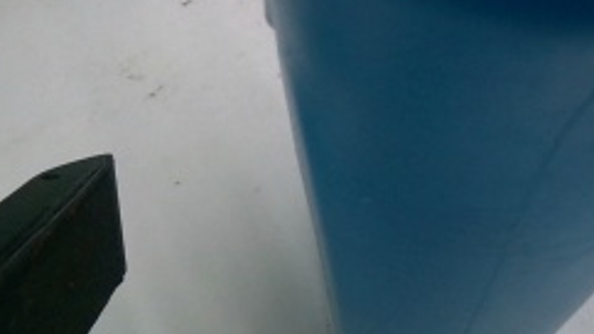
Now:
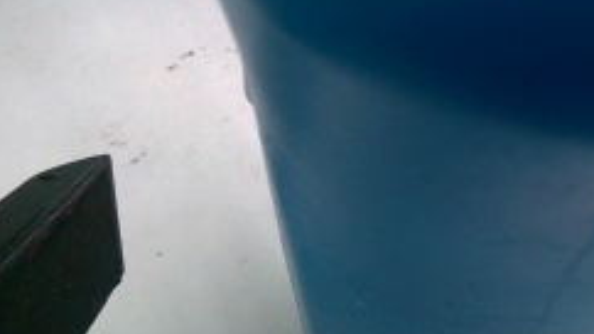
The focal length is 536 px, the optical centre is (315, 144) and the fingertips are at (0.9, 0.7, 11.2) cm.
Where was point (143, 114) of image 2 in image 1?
[160, 48]
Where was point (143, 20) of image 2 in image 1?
out of view
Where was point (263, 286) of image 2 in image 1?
[276, 213]
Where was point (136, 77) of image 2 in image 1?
[151, 12]
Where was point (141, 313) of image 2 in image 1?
[160, 241]
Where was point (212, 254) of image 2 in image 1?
[228, 183]
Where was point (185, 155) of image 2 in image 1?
[201, 90]
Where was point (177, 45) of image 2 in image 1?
out of view
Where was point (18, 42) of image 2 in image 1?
out of view
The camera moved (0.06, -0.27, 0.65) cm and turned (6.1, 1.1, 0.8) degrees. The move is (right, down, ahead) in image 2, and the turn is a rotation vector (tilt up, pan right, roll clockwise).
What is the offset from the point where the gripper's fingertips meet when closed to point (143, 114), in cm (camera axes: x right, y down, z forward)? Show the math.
Same point in image 1: (160, 48)
Lens distortion: small
With the camera's turn undone = (160, 48) rotated by (-6.1, -1.1, -0.8) degrees = (150, 108)
Shift in x = 150 - 143 = 7 px, too small to triangulate
Depth by eye ≈ 22.8 cm
Right of the camera = (x - centre x) × depth / focal length = (143 - 315) × 22.8 / 536 = -7.3 cm
Down from the camera = (y - centre y) × depth / focal length = (114 - 144) × 22.8 / 536 = -1.3 cm
From the fingertips = (right, down, depth) - fingertips = (-7.3, -1.3, 22.8) - (0.9, 0.7, 11.2) = (-8.2, -2.0, 11.6) cm
Between the fingers? no
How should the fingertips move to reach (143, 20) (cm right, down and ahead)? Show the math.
Same point in image 1: out of view, so can't triangulate
Depth by eye ≈ 26.8 cm
Right of the camera = (x - centre x) × depth / focal length = (143 - 315) × 26.8 / 536 = -8.6 cm
Down from the camera = (y - centre y) × depth / focal length = (20 - 144) × 26.8 / 536 = -6.2 cm
From the fingertips = (right, down, depth) - fingertips = (-8.6, -6.2, 26.8) - (0.9, 0.7, 11.2) = (-9.5, -6.9, 15.6) cm
Between the fingers? no
